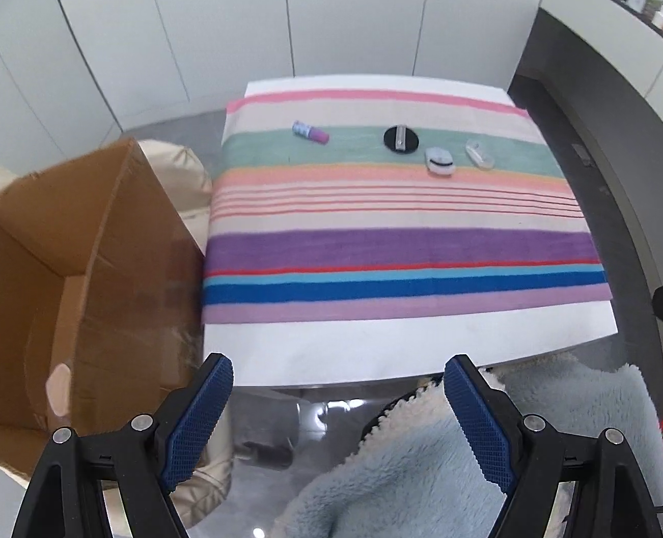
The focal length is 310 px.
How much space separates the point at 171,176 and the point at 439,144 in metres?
0.40

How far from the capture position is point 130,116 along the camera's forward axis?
3.686 feet

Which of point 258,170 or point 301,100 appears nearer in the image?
point 258,170

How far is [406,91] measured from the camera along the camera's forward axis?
49.5cm

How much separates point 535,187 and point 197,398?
50.6cm

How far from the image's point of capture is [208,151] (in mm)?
1064

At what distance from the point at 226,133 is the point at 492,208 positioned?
42.6cm

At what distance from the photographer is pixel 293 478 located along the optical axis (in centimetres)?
61.3

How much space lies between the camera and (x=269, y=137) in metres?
0.44

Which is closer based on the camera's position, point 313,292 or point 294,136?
point 313,292

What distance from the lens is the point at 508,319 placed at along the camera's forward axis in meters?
0.32

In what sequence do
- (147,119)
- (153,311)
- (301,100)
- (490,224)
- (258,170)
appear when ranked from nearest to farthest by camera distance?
1. (153,311)
2. (490,224)
3. (258,170)
4. (301,100)
5. (147,119)

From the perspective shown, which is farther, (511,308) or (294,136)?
(294,136)

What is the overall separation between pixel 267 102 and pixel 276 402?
0.64 metres

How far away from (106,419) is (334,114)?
1.617 ft

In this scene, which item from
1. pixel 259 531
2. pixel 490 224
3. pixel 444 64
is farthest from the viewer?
pixel 444 64

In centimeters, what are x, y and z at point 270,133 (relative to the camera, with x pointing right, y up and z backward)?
(-9.5, 20.9, -44.5)

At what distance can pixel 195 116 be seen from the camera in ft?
3.85

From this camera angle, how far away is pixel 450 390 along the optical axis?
10.7 cm

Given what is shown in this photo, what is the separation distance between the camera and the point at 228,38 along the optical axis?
2.866 ft

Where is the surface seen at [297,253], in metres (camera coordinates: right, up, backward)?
(-0.038, 0.017, -0.353)

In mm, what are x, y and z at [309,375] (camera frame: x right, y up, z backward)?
(-22, -105, -296)

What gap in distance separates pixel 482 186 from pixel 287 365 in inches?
13.77
